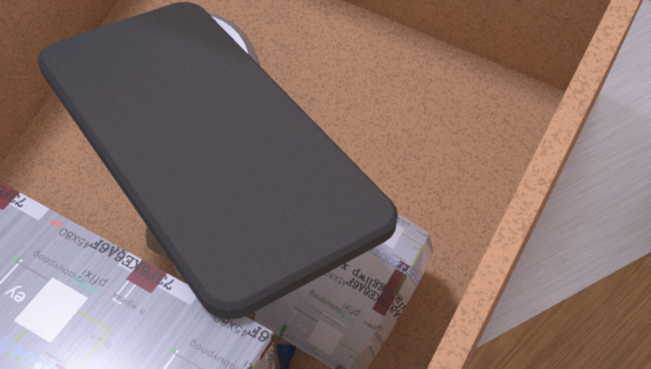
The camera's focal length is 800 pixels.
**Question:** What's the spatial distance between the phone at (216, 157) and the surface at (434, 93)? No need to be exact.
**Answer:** roughly 20 centimetres

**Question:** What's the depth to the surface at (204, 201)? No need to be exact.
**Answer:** Depth: 28 centimetres.

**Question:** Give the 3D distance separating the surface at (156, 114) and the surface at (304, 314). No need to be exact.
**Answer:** Somewhere around 11 centimetres.

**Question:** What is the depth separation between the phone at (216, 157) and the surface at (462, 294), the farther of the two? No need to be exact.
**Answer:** By about 12 centimetres.

